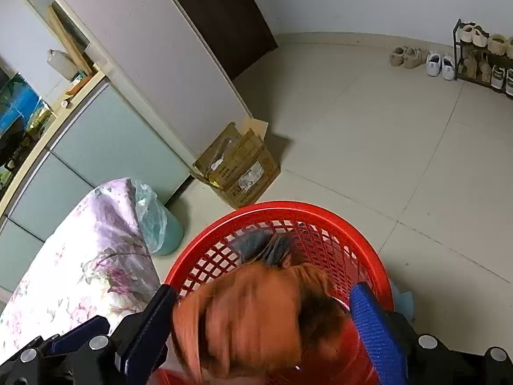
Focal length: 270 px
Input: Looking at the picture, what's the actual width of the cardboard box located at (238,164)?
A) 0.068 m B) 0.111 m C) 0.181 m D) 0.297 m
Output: D) 0.297 m
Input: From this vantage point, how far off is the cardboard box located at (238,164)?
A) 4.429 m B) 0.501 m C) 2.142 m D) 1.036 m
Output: D) 1.036 m
